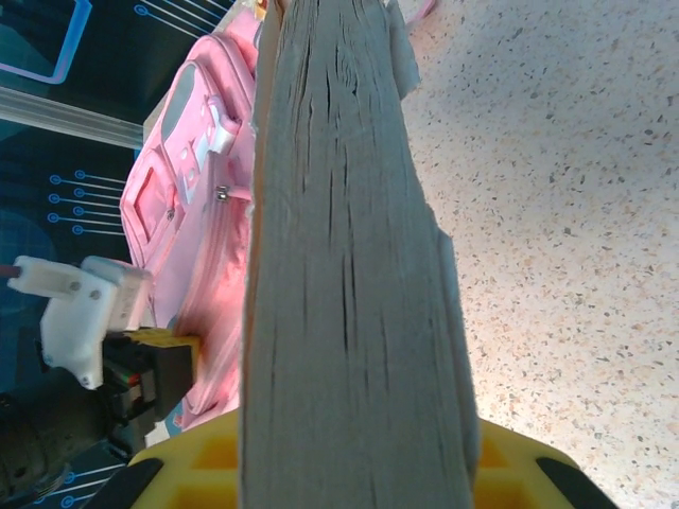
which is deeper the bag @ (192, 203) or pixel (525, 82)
As for the bag @ (192, 203) and pixel (525, 82), the farther away is the bag @ (192, 203).

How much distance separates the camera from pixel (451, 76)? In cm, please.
Pixel (451, 76) lies at roughly 28.8 centimetres from the camera.

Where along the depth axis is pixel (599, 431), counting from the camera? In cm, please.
The depth of pixel (599, 431) is 20.6 centimetres.

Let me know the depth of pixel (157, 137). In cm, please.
The camera sees pixel (157, 137) at a depth of 50.9 centimetres.

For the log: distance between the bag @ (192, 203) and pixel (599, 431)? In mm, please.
In the real scene, the bag @ (192, 203) and pixel (599, 431) are separated by 354 millimetres, point to point.

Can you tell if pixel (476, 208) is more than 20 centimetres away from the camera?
Yep.

